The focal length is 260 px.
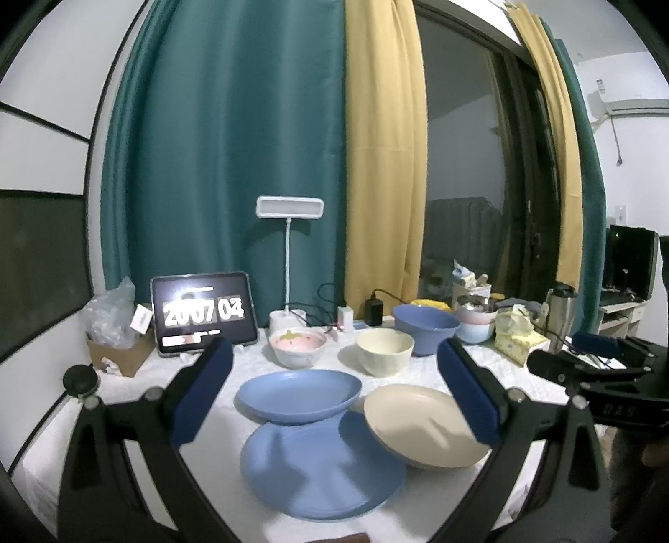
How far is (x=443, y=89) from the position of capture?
3.207 feet

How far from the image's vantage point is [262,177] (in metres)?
0.595

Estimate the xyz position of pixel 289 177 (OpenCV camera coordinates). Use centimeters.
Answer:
(-10.6, -23.2, 61.0)

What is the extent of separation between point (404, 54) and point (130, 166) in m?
0.812

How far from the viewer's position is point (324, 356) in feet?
1.829

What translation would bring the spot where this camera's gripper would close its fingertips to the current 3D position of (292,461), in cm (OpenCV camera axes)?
(-5.1, 20.7, 12.4)

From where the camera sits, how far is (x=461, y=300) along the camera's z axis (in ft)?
1.988

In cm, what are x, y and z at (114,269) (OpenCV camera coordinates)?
(-53.9, 0.0, 46.5)

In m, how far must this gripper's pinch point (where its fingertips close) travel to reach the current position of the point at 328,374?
0.358

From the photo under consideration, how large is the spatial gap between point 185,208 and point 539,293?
1.545 m

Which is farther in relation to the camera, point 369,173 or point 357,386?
point 369,173

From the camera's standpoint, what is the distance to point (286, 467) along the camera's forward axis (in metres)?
0.244

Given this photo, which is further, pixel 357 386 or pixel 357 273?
pixel 357 273

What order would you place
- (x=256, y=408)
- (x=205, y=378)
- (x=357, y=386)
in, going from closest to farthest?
1. (x=205, y=378)
2. (x=256, y=408)
3. (x=357, y=386)

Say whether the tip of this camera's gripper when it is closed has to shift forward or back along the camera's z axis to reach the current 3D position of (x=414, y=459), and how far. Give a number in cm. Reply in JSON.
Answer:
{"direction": "forward", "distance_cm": 7.8}

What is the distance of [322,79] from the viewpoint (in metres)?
0.576

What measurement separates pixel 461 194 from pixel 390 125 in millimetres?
754

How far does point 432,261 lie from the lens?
3.427ft

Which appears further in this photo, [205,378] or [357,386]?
[357,386]

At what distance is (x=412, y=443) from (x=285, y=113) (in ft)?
2.388

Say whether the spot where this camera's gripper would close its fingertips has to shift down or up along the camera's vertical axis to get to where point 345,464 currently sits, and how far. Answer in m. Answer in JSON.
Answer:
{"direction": "down", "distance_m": 0.209}

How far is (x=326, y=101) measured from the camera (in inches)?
23.53

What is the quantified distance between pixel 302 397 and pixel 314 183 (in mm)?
509

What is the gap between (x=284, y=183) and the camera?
607 mm

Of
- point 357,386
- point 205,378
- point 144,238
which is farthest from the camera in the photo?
point 144,238

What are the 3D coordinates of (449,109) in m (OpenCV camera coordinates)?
(0.587, -0.807, 1.009)

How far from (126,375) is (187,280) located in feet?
0.887
